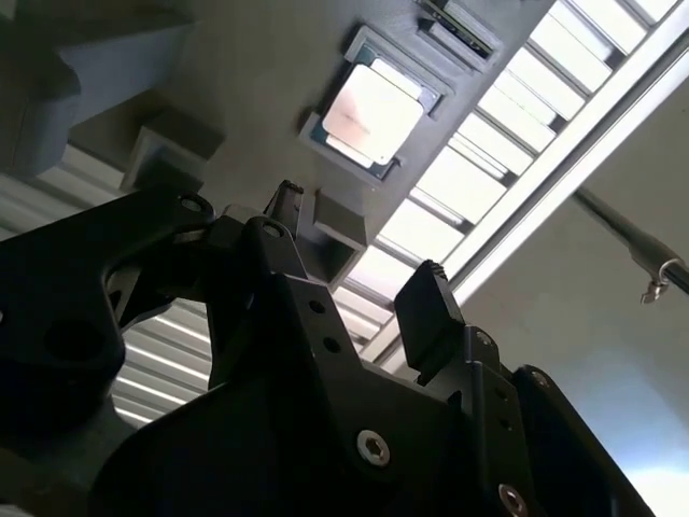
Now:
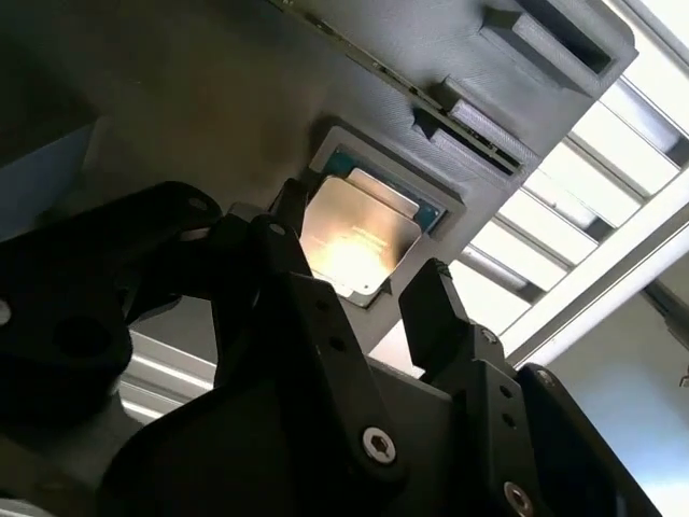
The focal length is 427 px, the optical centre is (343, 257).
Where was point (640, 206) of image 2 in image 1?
[584, 101]
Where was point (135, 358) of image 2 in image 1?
hidden
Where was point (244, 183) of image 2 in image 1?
[294, 76]
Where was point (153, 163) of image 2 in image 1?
[228, 59]
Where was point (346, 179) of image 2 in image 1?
[370, 67]
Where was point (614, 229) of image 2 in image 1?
[567, 122]
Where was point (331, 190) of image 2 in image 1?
[359, 76]
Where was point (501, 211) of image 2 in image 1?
[480, 104]
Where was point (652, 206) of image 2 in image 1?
[594, 103]
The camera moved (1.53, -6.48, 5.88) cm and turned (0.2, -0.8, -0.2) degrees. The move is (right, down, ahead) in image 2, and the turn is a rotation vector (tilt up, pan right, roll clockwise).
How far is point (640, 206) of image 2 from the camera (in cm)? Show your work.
Match in image 1: (584, 101)
Lens distortion: small
Without the rotation = (584, 101) rotated by (-0.2, 0.8, 0.2) degrees = (592, 102)
Parallax in y = 102 - 206 = -104 px
Pixels from centre = 102 - 257 = -155 px
Depth = (focal length · move down - pixels from centre · move ahead) / parallax = (427 · (-6.48) - (-155) · 5.88) / (-104) = (-2766.96 - (-911.4)) / (-104) = -1855.56 / (-104) = 17.8 cm
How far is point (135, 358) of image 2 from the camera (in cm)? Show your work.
Match in image 1: hidden, so can't triangulate
Depth by eye ≈ 21.8 cm
